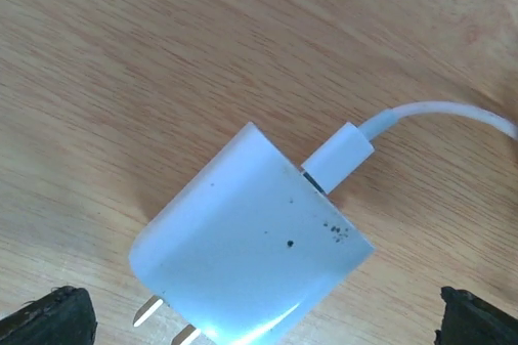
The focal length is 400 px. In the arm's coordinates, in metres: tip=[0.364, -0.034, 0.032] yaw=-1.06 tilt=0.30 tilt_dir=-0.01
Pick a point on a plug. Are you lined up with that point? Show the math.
Plug: pixel (251, 245)
Spot straight below the gripper: (263, 311)
Offset right in the image ≈ -0.003 m
Offset up in the image ≈ 0.019 m
Image right, in the arm's axes = (cos(yaw), sin(yaw)) = (cos(-1.06), sin(-1.06)) = (0.489, -0.872)
Image up, in the arm's axes = (-sin(yaw), cos(yaw)) = (0.872, 0.489)
Move = offset right * image right + offset up * image up = -0.003 * (0.489, -0.872) + 0.019 * (0.872, 0.489) = (0.015, 0.012) m
Goal = tip + move = (0.364, -0.034) + (0.015, 0.012) = (0.379, -0.022) m
Distance to move = sqrt(0.015^2 + 0.012^2) = 0.019 m
Lined up (within 0.02 m)? 0.019 < 0.02, so yes
